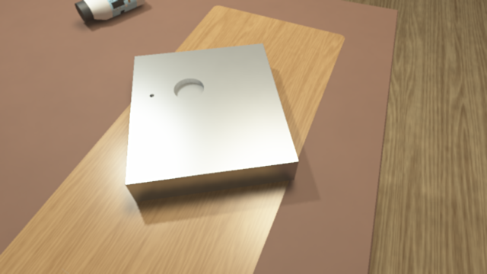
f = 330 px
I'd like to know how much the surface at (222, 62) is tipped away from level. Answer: 0°
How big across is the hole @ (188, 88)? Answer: 3.5 centimetres
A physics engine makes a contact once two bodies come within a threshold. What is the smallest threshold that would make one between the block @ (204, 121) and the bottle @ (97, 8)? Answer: 14.2 centimetres
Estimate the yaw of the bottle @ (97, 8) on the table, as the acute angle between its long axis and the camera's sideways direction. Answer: 42°
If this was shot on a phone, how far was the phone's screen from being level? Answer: 37°
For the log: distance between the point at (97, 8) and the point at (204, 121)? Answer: 28.9 centimetres
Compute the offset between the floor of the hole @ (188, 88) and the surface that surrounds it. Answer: 0.7 centimetres
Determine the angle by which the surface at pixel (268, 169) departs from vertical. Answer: 1°
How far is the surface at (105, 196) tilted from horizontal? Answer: 0°
